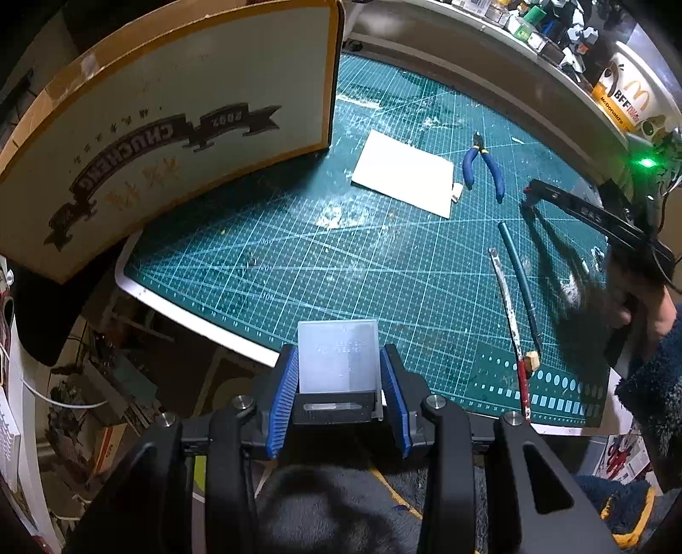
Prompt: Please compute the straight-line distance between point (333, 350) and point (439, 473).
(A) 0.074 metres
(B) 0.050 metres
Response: A

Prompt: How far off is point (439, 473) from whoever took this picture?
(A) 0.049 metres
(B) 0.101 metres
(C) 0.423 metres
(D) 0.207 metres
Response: A

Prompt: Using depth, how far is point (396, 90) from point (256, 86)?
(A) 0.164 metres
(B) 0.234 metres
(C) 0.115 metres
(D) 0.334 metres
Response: B

